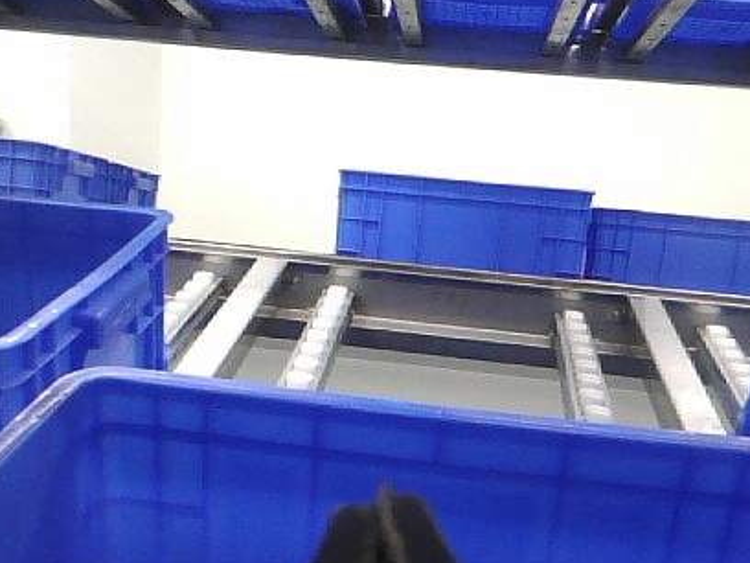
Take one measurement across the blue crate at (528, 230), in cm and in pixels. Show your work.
True size ~ 39.8 cm
Edges: (339, 213), (584, 235)
Apparent size = sqrt((584 - 339)**2 + (235 - 213)**2) = 246 px
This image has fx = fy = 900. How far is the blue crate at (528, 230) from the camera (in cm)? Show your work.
Distance = focal length * true size / apparent size = 900 * 39.8 / 246 = 145.6 cm
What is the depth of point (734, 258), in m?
1.687
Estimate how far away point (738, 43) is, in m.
1.836
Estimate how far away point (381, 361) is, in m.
1.123
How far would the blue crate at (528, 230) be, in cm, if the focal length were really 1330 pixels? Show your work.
Distance = focal length * true size / apparent size = 1330 * 39.8 / 246 = 215.2 cm
